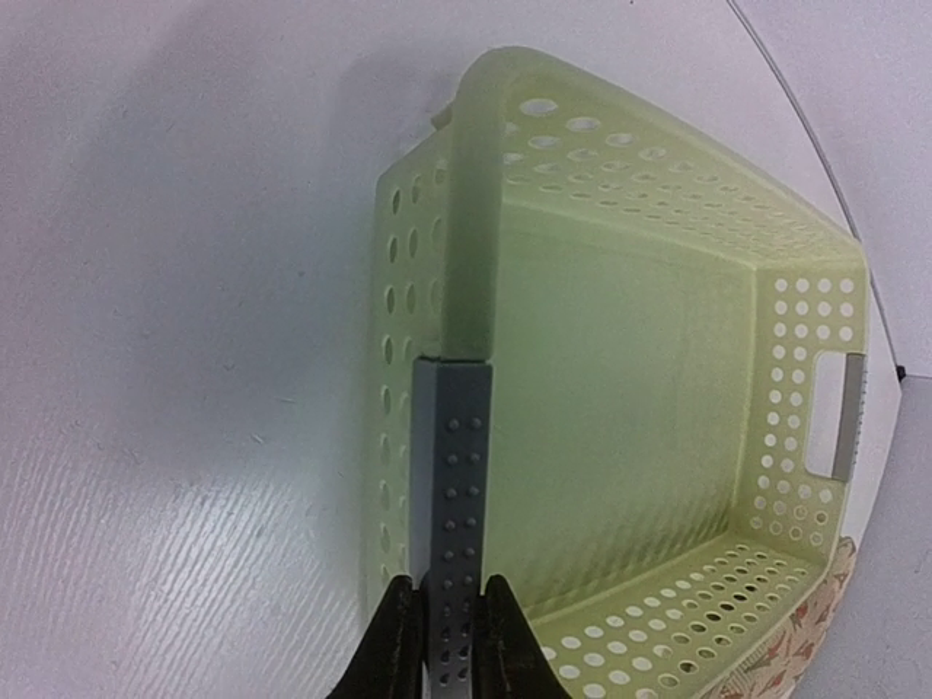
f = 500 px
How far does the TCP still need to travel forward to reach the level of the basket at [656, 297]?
roughly 6.5 inches
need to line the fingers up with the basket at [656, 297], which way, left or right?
right
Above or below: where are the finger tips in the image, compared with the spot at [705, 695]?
above
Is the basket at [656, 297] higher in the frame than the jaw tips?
yes
